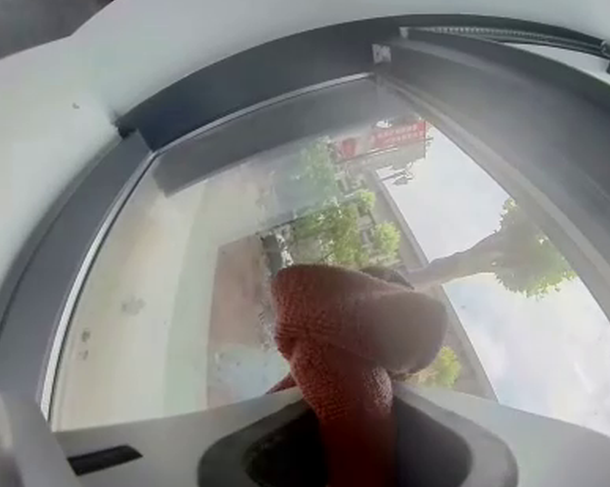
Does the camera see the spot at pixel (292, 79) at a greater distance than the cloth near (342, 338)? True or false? True
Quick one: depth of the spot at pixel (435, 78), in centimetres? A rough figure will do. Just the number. 26
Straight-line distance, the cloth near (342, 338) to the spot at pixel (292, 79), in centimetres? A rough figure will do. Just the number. 59
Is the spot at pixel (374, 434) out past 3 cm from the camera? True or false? True
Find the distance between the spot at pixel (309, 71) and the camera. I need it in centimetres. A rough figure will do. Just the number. 49
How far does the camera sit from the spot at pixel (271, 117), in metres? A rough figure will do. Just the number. 0.56
